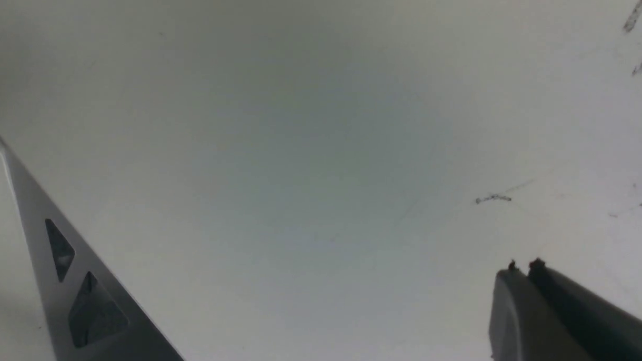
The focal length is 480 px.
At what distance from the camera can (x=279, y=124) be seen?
29.4 centimetres

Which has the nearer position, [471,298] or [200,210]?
[471,298]

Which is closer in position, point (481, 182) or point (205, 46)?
point (481, 182)

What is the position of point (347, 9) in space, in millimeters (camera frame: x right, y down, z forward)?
(16, -103, 290)

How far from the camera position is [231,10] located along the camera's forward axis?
0.325 meters

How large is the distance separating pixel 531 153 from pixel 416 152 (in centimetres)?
5.7

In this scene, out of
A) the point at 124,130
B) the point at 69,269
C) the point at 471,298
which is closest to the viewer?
the point at 471,298

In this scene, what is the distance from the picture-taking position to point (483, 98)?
0.248 metres

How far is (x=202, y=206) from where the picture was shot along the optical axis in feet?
1.005

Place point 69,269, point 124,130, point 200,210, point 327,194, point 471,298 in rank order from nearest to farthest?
point 471,298, point 327,194, point 200,210, point 124,130, point 69,269

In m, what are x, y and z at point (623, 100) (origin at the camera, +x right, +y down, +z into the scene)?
(0.142, -0.038, 0.221)

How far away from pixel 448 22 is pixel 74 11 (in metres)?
0.296

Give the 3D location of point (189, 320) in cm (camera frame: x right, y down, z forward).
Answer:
(-8.1, 8.6, 29.5)

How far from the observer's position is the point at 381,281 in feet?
0.824

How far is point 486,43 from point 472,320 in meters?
0.143

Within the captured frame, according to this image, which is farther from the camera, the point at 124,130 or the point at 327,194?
the point at 124,130

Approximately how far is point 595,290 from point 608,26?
0.127 m

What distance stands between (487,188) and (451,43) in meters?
0.083

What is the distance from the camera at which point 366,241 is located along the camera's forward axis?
0.258m

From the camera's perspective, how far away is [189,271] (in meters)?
0.301

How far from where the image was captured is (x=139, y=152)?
33.5 centimetres

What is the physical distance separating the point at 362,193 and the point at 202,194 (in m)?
0.108

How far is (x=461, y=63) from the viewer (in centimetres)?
25.6
